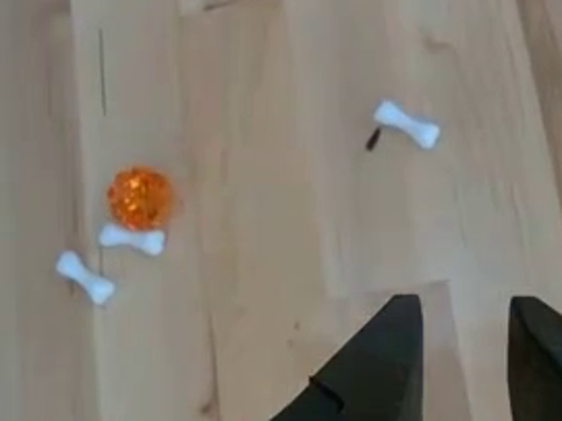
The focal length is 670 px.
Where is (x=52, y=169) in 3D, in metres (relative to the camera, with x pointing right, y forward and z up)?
(-0.087, 0.287, 0.016)

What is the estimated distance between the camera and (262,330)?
0.813 ft

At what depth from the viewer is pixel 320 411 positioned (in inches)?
2.69

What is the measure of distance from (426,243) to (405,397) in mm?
167

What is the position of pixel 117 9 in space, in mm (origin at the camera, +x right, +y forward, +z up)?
(-64, 293, 82)

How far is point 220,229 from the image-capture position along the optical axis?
10.24 inches

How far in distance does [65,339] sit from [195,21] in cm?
13.2

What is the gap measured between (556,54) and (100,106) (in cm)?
17.8

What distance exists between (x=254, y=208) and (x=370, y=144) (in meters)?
0.05

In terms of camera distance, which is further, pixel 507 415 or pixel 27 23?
pixel 27 23

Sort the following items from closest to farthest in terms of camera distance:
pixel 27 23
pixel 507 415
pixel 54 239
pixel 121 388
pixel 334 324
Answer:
1. pixel 507 415
2. pixel 334 324
3. pixel 121 388
4. pixel 54 239
5. pixel 27 23

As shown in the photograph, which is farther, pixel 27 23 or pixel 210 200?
pixel 27 23

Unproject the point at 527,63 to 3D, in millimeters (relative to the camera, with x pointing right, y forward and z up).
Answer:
(90, 235, 54)

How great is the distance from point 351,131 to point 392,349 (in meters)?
0.17

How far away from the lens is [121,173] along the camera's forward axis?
27.2 cm

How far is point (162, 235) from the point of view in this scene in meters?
0.27

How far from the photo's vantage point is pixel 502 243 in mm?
226

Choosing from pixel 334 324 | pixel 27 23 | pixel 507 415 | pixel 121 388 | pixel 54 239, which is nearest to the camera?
pixel 507 415

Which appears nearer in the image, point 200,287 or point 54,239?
point 200,287

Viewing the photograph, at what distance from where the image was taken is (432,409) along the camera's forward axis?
0.734 ft

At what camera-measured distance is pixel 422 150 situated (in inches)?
9.51

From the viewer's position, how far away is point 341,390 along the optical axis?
73 millimetres

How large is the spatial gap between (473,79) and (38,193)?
17.5 cm
